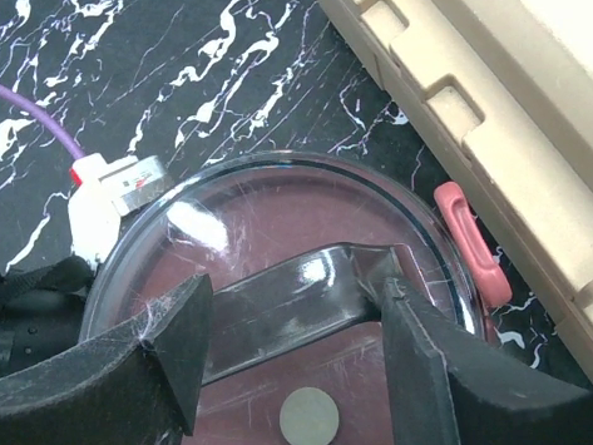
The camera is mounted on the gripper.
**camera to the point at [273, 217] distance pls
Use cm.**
About 19.4cm.

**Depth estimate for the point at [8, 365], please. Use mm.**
About 249mm.

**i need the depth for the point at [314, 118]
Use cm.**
About 41.5cm.

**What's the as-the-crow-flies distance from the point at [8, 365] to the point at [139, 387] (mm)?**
About 192mm.

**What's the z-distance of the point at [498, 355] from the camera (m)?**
About 0.089m.

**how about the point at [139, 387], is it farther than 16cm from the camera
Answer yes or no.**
No.

